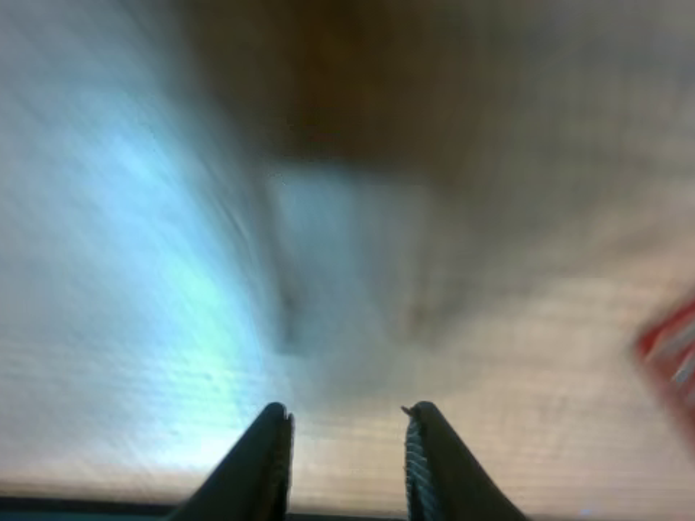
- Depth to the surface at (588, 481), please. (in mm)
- 168 millimetres
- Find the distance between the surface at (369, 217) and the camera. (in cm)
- 7.8 centimetres
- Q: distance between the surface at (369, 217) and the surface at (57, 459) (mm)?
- 118 millimetres
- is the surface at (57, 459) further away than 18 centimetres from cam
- no
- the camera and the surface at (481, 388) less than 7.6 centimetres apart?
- no
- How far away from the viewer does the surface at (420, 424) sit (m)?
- 0.082 metres
